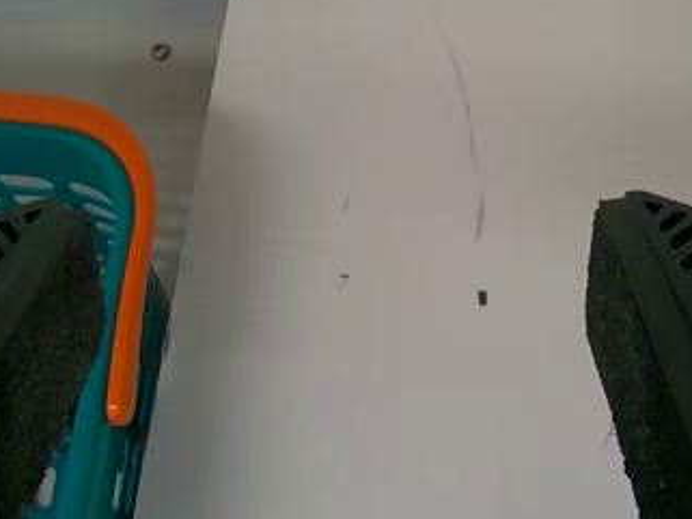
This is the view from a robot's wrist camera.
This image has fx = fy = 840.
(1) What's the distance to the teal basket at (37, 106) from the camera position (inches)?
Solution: 13.5 in
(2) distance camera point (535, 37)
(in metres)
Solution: 0.388 m
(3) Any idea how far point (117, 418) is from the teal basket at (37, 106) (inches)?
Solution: 5.4 in
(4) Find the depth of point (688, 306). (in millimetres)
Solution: 89 mm
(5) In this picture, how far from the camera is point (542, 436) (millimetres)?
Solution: 333 mm
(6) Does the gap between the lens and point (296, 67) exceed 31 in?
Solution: no
